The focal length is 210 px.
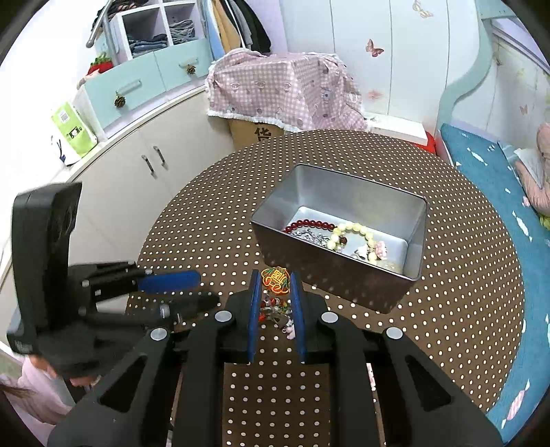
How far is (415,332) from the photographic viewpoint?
144 mm

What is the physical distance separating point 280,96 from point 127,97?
685mm

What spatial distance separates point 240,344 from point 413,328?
17.3cm

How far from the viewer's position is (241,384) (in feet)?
0.468

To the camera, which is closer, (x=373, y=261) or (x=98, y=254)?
(x=373, y=261)

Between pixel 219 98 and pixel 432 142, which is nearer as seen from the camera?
pixel 219 98

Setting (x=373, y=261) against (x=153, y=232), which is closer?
(x=373, y=261)

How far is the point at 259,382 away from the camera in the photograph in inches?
5.63

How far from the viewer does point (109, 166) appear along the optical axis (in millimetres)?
610

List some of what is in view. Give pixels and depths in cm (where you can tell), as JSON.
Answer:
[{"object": "dotted table", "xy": [464, 309]}, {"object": "charm pendant", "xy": [275, 280]}, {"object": "metal tin", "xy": [339, 237], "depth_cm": 22.0}]

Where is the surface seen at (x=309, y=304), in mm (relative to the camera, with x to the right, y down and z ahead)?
(16, 35, 88)

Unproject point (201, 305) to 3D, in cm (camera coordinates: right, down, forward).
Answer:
(-5.2, 5.9, 14.0)

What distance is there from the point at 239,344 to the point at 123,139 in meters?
0.893

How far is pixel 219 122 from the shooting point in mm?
1051

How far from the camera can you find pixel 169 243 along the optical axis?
26.7 cm

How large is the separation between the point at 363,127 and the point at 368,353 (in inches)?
51.85

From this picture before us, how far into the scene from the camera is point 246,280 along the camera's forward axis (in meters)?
0.214

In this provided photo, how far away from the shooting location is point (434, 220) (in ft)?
0.727
